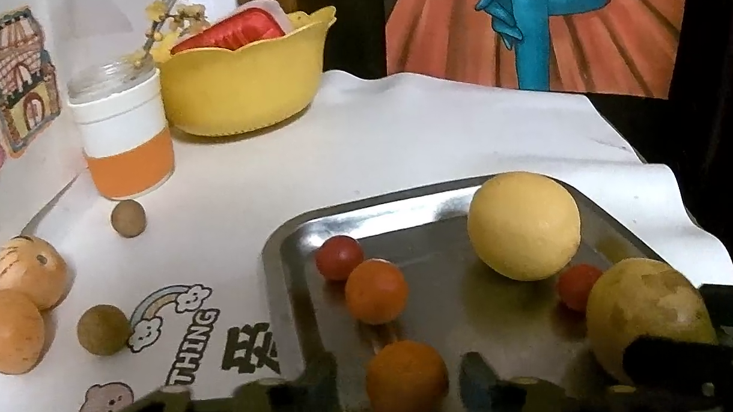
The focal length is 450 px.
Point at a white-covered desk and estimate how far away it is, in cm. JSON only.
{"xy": [406, 137], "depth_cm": 39.0}
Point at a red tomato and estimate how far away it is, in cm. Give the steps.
Position in the image: (339, 258)
Opposite edges: (321, 274), (355, 240)
Span in pixels = sqrt((355 - 321)^2 + (274 - 240)^2) = 48 px
Real span: about 2.5 cm
Distance = focal length * real span / span in pixels = 450 * 2.5 / 48 = 23.4 cm
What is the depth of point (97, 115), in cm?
27.0
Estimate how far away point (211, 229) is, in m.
0.286
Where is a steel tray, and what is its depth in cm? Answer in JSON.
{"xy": [297, 251], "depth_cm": 25.1}
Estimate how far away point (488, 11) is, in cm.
68.6
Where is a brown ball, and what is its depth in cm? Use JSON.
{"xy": [104, 330], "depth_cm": 18.5}
